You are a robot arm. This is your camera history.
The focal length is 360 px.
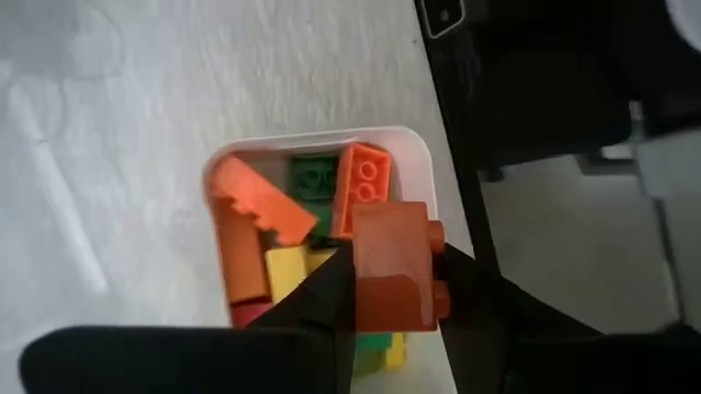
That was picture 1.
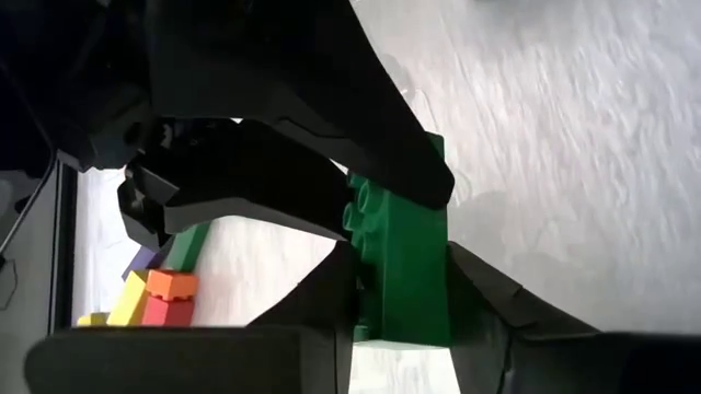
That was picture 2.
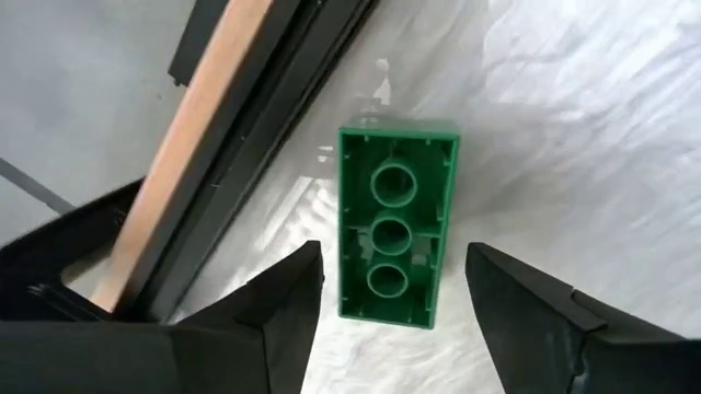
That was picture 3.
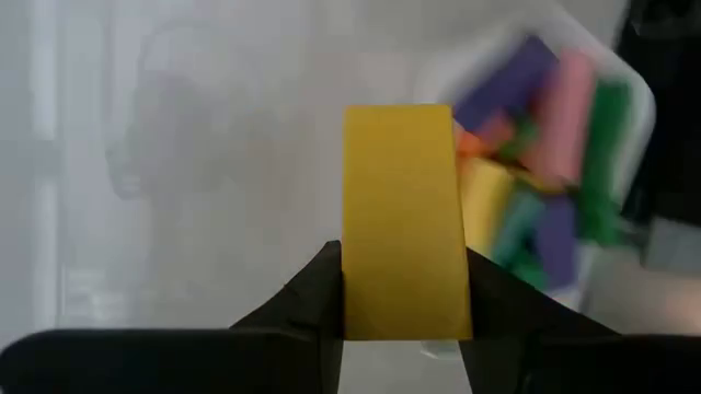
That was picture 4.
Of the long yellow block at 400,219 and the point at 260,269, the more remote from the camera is the point at 260,269.
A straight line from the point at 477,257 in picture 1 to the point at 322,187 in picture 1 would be 17.8 centimeters long.
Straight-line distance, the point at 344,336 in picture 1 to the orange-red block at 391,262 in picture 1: 2.2 centimeters.
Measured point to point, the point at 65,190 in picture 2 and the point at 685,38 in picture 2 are 64.6 centimeters apart.
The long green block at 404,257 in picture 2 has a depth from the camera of 9.3 centimeters.
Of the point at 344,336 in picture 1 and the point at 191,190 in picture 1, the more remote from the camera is the point at 191,190 in picture 1.
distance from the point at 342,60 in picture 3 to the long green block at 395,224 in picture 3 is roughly 5.5 centimeters
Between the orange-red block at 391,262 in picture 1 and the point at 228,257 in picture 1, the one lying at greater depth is the point at 228,257 in picture 1.
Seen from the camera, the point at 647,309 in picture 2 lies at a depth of 20.2 centimeters.
